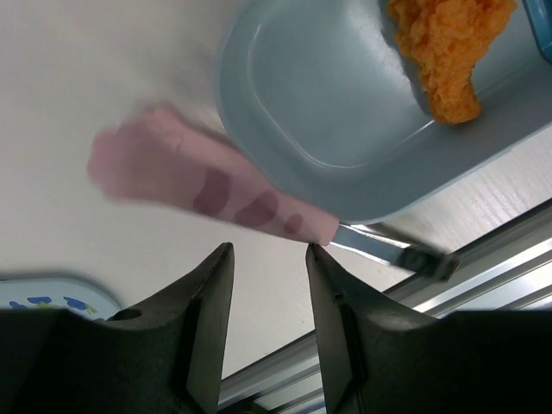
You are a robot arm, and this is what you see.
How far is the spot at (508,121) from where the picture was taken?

0.135 m

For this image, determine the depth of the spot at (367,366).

0.059 m

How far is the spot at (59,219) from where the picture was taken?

0.206 m

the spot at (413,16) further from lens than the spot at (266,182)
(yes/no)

no

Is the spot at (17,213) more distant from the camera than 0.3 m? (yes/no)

no

